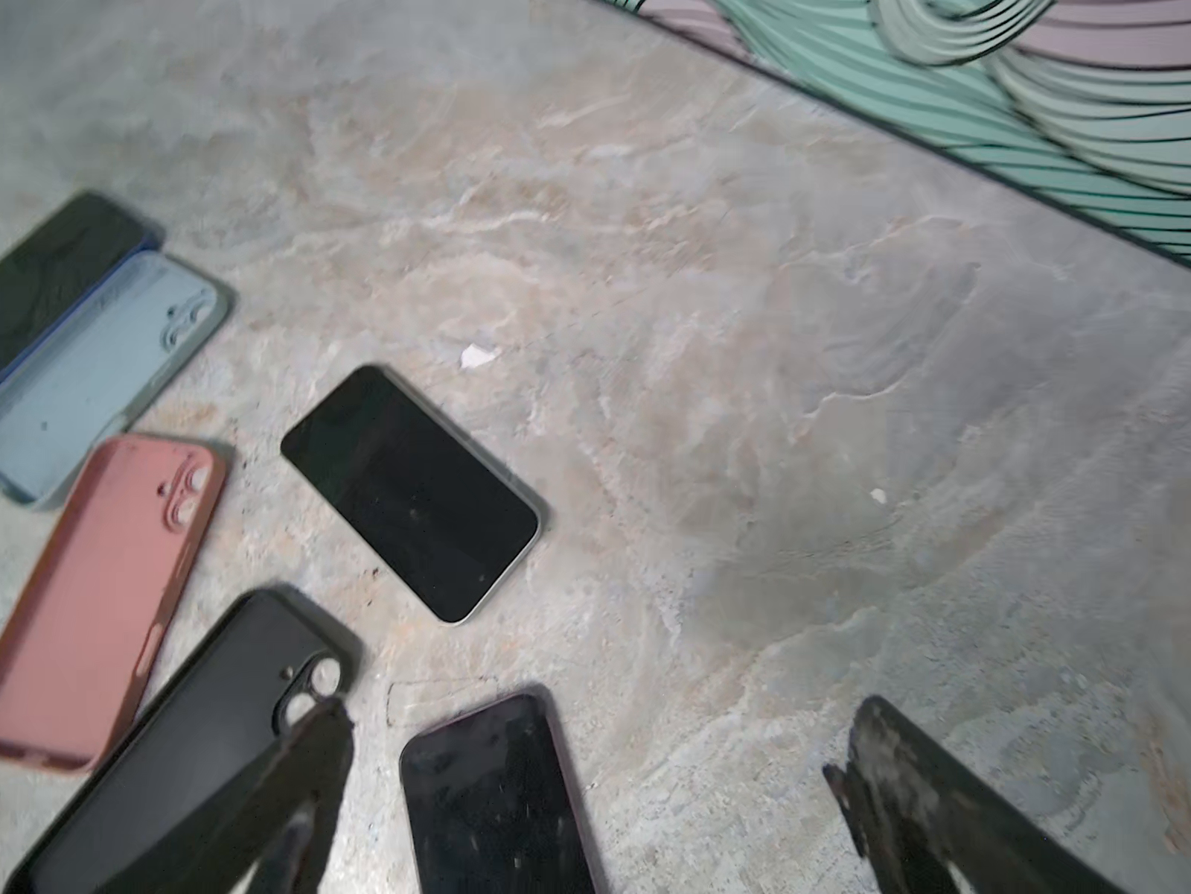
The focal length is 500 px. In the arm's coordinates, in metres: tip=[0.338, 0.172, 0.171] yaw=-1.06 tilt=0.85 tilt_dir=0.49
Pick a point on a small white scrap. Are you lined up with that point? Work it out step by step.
Small white scrap: pixel (478, 354)
Where the gripper would land if lowered straight down: (583, 683)
Gap right in the picture ≈ -0.066 m
Gap up in the picture ≈ 0.175 m
Picture right, in the arm's axes = (cos(yaw), sin(yaw)) = (cos(-1.06), sin(-1.06)) = (0.489, -0.872)
Picture up, in the arm's axes = (-sin(yaw), cos(yaw)) = (0.872, 0.489)
Move = gap right * picture right + gap up * picture up = -0.066 * (0.489, -0.872) + 0.175 * (0.872, 0.489) = (0.120, 0.143) m
Target = tip + move = (0.338, 0.172) + (0.120, 0.143) = (0.458, 0.315) m
Length of the move = sqrt(0.120^2 + 0.143^2) = 0.187 m
Lined up (within 0.02 m)? 0.187 >= 0.02, so no
